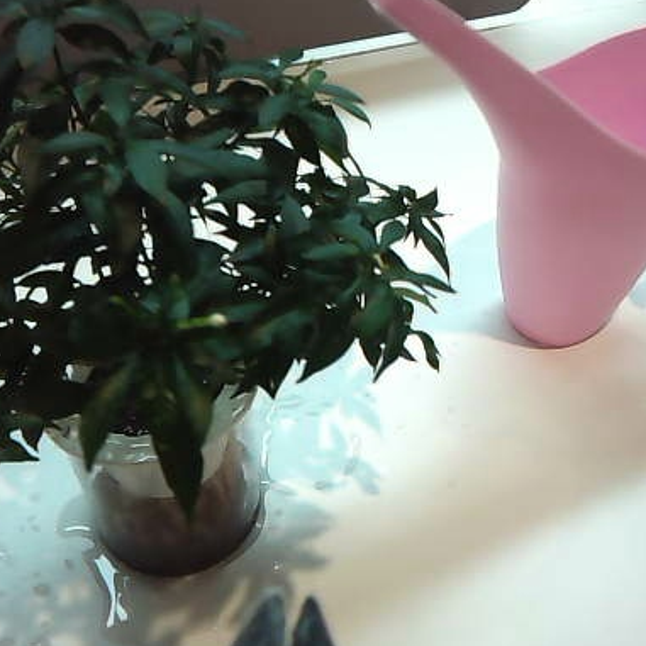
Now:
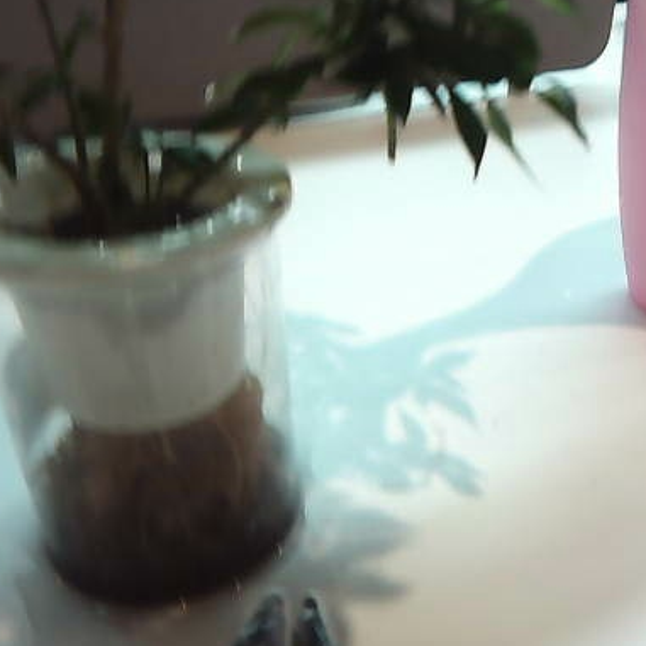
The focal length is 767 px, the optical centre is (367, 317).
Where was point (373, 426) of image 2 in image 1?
[312, 434]
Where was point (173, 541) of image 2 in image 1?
[186, 545]
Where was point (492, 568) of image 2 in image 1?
[380, 549]
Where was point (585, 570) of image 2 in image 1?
[436, 551]
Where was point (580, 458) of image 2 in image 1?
[447, 464]
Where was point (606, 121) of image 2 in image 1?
hidden
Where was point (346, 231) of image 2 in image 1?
hidden
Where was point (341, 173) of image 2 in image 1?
hidden
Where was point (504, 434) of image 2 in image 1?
[400, 443]
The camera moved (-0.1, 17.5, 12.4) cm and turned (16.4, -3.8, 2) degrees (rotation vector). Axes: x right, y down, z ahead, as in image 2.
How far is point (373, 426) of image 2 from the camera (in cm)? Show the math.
Match in image 1: (312, 434)
Lens distortion: small
Corrected for the turn = (312, 434) rotated by (-16.4, 3.8, -2) degrees = (369, 676)
Parallax in y = 676 - 426 = 250 px
Pixels from centre = 676 - 317 = 359 px
Depth = (focal length * move down - pixels from centre * move ahead) / parallax = (767 * 17.5 - 359 * 12.4) / 250 = (13422.5 - 4451.6) / 250 = 8970.9 / 250 = 35.9 cm
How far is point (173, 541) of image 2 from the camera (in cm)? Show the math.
Match in image 1: (186, 545)
Lens distortion: small
Corrected for the turn = (186, 545) rotated by (-16.4, 3.8, -2) degrees = (231, 815)
Parallax in y = 815 - 541 = 274 px
Pixels from centre = 815 - 317 = 498 px
Depth = (focal length * move down - pixels from centre * move ahead) / parallax = (767 * 17.5 - 498 * 12.4) / 274 = (13422.5 - 6175.2) / 274 = 7247.3 / 274 = 26.4 cm
